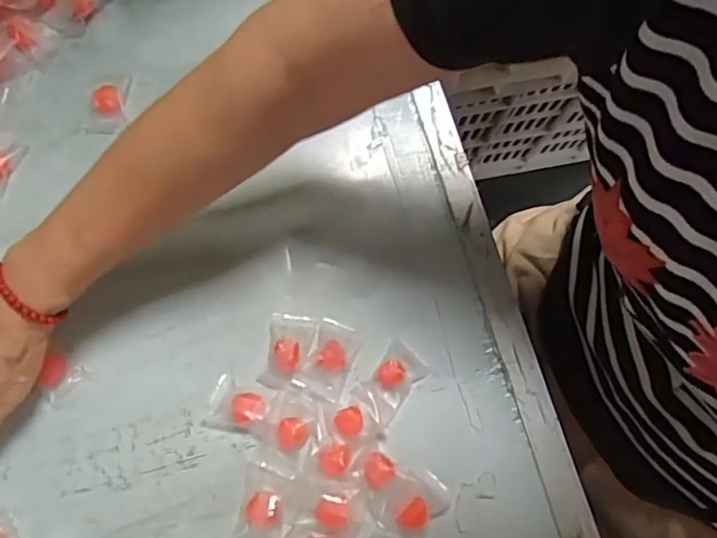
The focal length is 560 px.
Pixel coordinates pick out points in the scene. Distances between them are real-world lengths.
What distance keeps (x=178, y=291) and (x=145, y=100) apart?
16.6 centimetres

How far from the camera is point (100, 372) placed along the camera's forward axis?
0.380 m

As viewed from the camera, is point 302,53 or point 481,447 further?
point 481,447

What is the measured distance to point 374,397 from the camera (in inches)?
14.91

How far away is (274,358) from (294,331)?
2.5cm

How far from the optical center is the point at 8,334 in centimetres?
32.9

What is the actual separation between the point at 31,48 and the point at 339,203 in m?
0.283

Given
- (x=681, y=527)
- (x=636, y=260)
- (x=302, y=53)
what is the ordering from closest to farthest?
(x=302, y=53), (x=636, y=260), (x=681, y=527)

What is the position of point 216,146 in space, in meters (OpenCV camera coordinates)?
(-0.075, -0.065, 0.292)

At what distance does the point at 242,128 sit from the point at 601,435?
41.0 cm

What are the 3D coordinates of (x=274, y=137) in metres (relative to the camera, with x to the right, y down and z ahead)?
(-0.047, -0.074, 0.309)

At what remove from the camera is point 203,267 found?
1.334 feet

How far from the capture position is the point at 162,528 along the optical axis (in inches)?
14.24

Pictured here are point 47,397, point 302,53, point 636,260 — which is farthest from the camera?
point 47,397

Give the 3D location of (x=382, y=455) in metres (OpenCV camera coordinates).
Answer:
(0.016, 0.125, 0.372)

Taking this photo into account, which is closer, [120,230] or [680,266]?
[680,266]

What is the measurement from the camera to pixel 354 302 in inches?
16.05

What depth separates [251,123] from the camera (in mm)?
288

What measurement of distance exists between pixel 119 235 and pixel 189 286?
0.099 m

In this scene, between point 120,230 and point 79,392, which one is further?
point 79,392

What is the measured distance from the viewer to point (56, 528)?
0.356 m

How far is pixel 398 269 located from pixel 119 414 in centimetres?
22.3

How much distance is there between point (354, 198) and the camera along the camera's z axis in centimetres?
43.3
